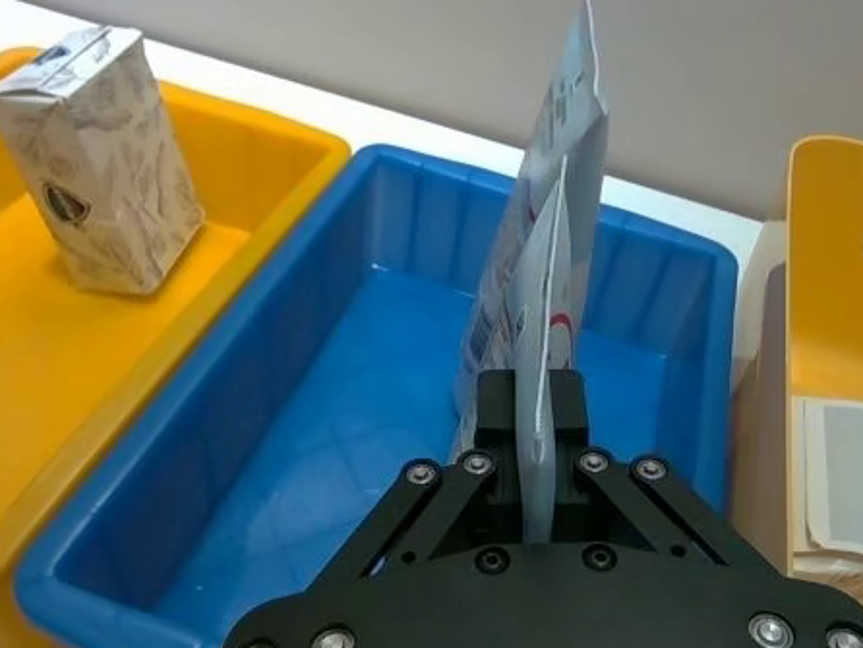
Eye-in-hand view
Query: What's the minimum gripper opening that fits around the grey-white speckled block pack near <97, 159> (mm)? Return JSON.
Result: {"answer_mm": 64}
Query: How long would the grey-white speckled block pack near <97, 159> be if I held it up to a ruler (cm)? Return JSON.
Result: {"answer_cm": 10.4}
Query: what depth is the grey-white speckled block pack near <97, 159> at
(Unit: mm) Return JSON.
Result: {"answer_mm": 292}
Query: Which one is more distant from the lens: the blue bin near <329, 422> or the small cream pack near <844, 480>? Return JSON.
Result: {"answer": "blue bin"}
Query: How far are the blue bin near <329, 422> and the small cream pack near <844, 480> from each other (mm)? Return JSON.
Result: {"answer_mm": 197}
